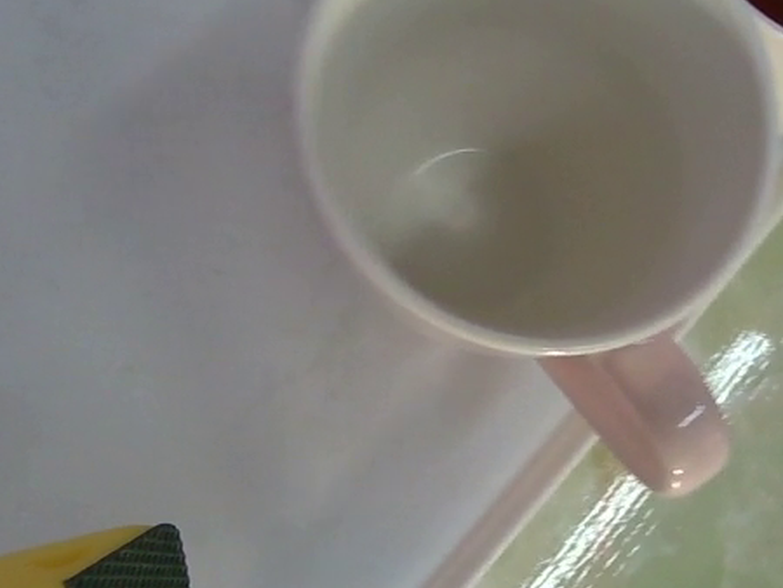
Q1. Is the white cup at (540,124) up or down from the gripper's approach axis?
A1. Go up.

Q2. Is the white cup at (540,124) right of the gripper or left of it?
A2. Right.

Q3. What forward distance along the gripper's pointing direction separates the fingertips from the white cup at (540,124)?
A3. 11.2 cm or so.

